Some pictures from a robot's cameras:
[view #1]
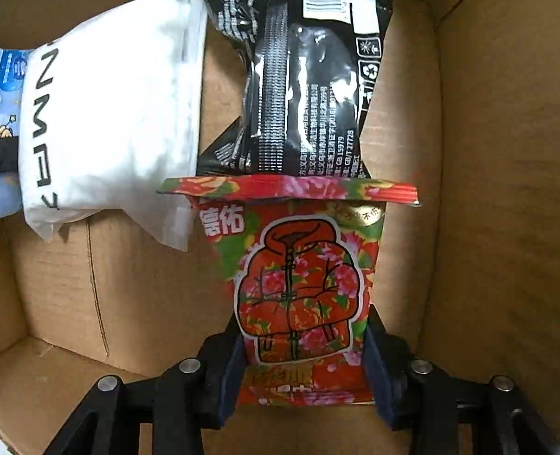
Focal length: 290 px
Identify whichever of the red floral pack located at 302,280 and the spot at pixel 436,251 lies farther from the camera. spot at pixel 436,251
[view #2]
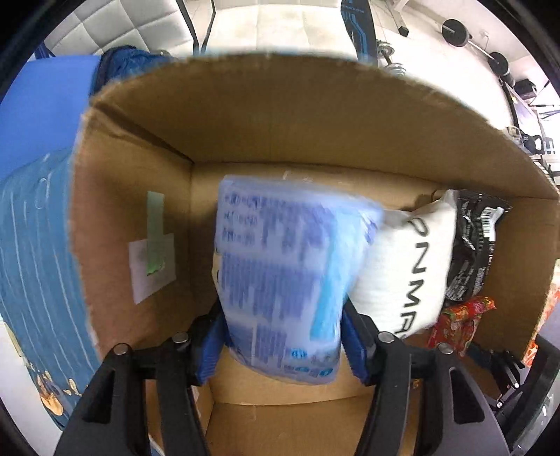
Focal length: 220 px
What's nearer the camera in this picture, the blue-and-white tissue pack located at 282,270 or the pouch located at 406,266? blue-and-white tissue pack
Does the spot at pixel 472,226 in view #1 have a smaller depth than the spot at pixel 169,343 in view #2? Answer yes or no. no
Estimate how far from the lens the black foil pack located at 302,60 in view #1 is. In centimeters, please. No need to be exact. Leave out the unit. 8
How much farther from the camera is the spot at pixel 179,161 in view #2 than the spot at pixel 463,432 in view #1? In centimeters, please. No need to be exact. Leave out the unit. 5
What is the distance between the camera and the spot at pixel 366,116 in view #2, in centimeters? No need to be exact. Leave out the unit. 7
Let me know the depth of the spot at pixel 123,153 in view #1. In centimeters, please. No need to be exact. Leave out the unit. 9
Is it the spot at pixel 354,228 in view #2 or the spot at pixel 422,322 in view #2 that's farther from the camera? spot at pixel 422,322 in view #2
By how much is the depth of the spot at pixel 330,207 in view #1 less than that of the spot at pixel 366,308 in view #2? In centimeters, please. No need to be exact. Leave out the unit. 4
